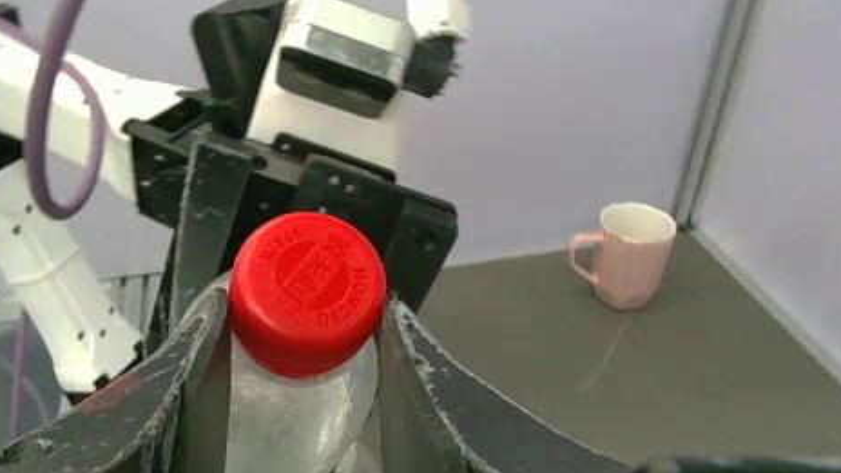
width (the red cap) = 33 millimeters
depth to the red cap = 141 millimeters
